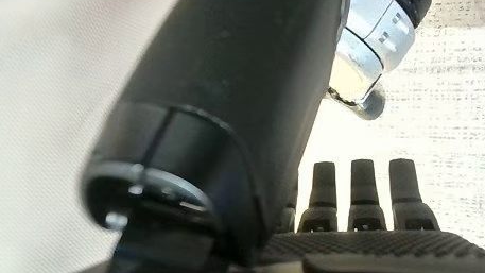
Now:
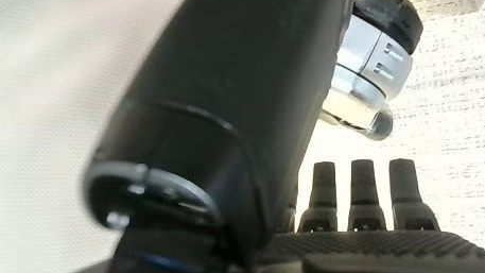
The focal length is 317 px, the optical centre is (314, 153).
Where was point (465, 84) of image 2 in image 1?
[461, 74]
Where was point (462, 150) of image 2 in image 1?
[448, 139]
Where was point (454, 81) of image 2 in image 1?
[451, 69]
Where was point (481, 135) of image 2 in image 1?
[469, 127]
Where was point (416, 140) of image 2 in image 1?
[406, 124]
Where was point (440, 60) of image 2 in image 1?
[441, 46]
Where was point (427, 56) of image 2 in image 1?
[428, 41]
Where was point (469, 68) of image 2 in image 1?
[468, 58]
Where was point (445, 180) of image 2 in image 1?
[427, 167]
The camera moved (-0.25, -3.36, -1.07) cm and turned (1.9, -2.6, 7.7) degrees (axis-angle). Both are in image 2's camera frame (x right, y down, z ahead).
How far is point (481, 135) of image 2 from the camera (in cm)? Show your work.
Match in image 1: (469, 127)
Lens distortion: small
With the camera's turn undone = (469, 127) rotated by (-1.9, 2.6, -7.7) degrees = (482, 115)
Disparity in y = 115 − 135 = -20 px
Pixels from centre = 115 − 153 = -38 px
Depth = (focal length × move down − pixels from centre × move ahead) / disparity = (317 × (-3.36) − (-38) × (-1.07)) / (-20) = (-1065.12 − 40.66) / (-20) = -1105.78 / (-20) = 55.3 cm
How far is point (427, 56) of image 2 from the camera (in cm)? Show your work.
Match in image 1: (428, 41)
Lens distortion: small
With the camera's turn undone = (428, 41) rotated by (-1.9, 2.6, -7.7) degrees = (427, 36)
Disparity in y = 36 − 56 = -20 px
Pixels from centre = 36 − 153 = -117 px
Depth = (focal length × move down − pixels from centre × move ahead) / disparity = (317 × (-3.36) − (-117) × (-1.07)) / (-20) = (-1065.12 − 125.19) / (-20) = -1190.31 / (-20) = 59.5 cm
